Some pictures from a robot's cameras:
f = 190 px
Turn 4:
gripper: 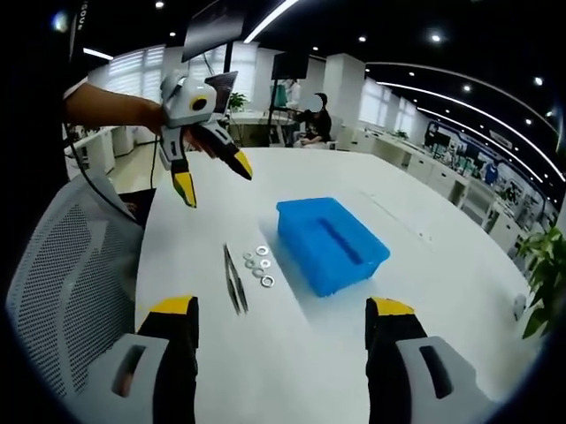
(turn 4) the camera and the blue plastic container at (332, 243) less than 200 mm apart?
nope
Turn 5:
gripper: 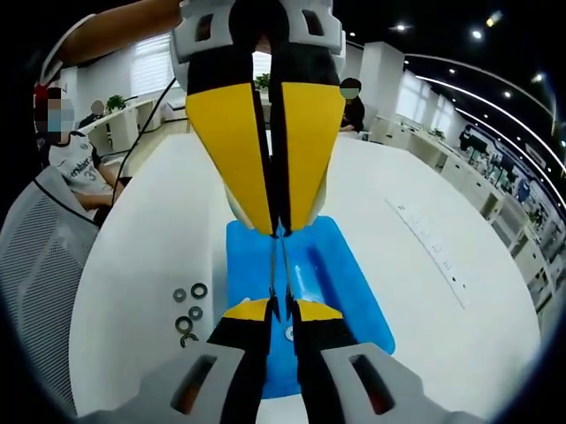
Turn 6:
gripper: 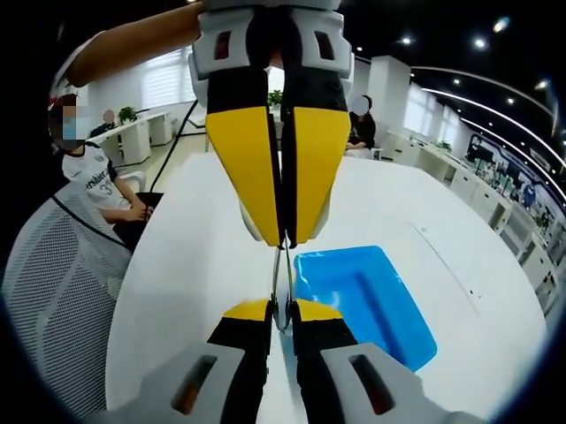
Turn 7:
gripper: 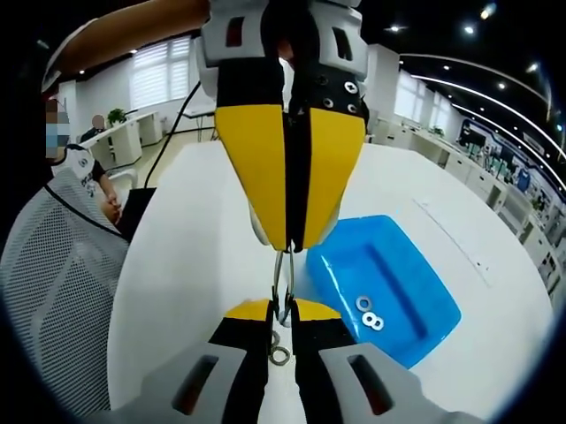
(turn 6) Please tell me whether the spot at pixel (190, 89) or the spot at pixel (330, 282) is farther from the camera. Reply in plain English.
That would be the spot at pixel (190, 89).
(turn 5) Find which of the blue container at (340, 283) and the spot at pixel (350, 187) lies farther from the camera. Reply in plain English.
It's the spot at pixel (350, 187).
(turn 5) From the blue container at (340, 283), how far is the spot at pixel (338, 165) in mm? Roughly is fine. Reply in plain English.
Best guess: 366 mm.
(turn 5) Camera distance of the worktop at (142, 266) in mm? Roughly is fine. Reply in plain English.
It's 179 mm away.
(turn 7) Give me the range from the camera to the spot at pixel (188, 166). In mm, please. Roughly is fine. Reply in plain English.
419 mm.
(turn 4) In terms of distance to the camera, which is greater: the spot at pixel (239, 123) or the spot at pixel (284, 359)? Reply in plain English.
My answer is the spot at pixel (239, 123).
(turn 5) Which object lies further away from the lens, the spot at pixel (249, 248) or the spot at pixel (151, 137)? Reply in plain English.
The more distant is the spot at pixel (151, 137).
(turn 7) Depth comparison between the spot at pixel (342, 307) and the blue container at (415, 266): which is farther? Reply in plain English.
the blue container at (415, 266)
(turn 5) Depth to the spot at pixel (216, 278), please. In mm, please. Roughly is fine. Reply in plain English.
Somewhere near 192 mm.
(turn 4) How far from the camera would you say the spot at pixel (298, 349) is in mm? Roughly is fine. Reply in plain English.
I'd say 166 mm.
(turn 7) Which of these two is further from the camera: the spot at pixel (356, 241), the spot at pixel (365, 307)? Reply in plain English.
It's the spot at pixel (356, 241).
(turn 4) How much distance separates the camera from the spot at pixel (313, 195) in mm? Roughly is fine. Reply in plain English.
Looks like 476 mm.
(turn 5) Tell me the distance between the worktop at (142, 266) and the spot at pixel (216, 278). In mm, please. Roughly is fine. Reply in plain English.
It's about 104 mm.
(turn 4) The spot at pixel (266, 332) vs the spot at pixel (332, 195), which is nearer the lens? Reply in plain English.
It's the spot at pixel (266, 332).
